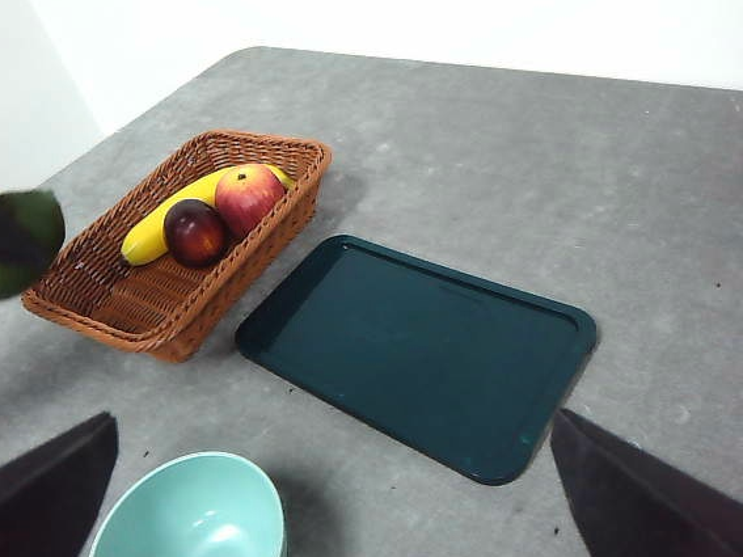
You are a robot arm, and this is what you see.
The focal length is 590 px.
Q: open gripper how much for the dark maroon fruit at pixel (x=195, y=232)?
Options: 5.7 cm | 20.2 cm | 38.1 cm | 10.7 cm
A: 5.7 cm
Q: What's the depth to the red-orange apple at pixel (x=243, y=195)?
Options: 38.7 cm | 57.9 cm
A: 57.9 cm
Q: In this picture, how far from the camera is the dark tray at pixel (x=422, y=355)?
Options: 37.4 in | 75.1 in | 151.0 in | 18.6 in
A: 18.6 in
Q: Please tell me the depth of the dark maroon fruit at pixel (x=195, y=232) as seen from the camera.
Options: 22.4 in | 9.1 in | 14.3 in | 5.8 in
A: 22.4 in
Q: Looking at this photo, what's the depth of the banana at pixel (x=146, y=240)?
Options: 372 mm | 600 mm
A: 600 mm
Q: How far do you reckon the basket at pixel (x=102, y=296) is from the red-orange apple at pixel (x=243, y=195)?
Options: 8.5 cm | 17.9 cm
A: 17.9 cm
